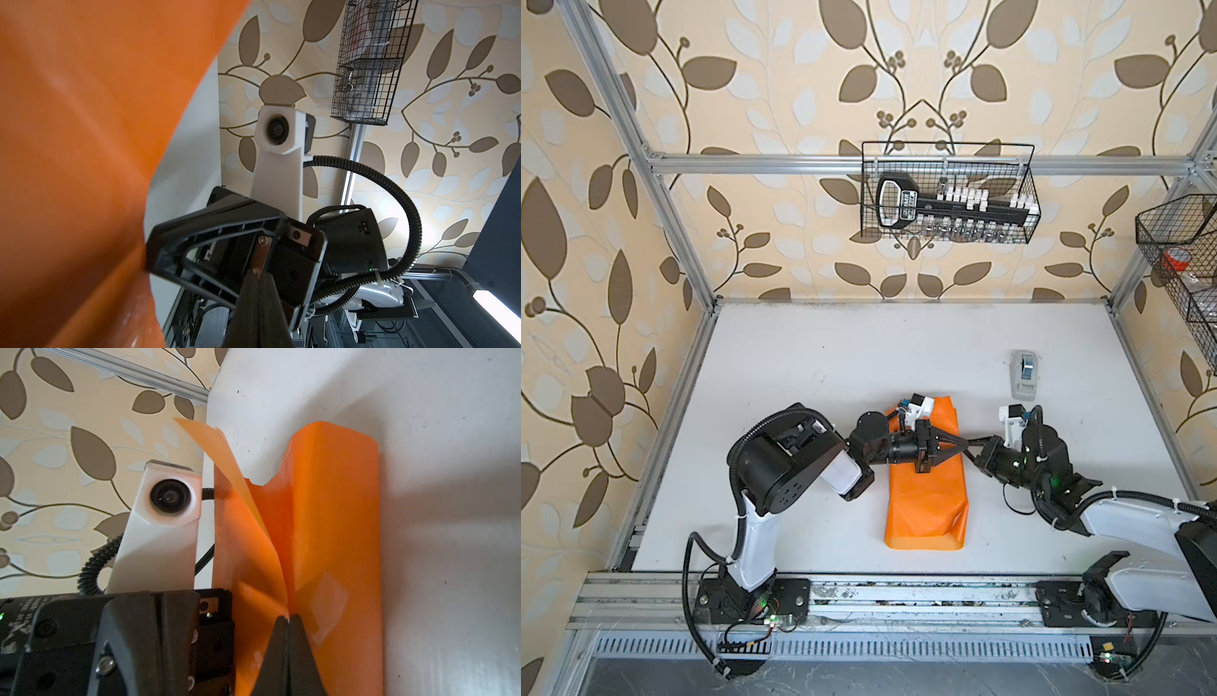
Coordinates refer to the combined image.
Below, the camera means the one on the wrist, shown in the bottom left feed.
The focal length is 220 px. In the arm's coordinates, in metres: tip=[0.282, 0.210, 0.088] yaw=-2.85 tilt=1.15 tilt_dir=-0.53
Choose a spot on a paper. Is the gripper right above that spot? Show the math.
Paper: pixel (335, 531)
Spot straight below the gripper: (335, 618)
Error right in the image ≈ 0.004 m
Error up in the image ≈ 0.040 m
Image right, in the arm's axes = (cos(yaw), sin(yaw)) = (cos(-2.85), sin(-2.85)) = (-0.958, -0.287)
Image up, in the arm's axes = (-sin(yaw), cos(yaw)) = (0.287, -0.958)
Move = error right × image right + error up × image up = 0.004 × (-0.958, -0.287) + 0.040 × (0.287, -0.958) = (0.008, -0.039) m
Target = tip + move = (0.282, 0.210) + (0.008, -0.039) = (0.290, 0.171) m
Length of the move = √(0.008² + (-0.039)²) = 0.040 m
Lined up (within 0.02 m)? 0.040 ≥ 0.02, so no
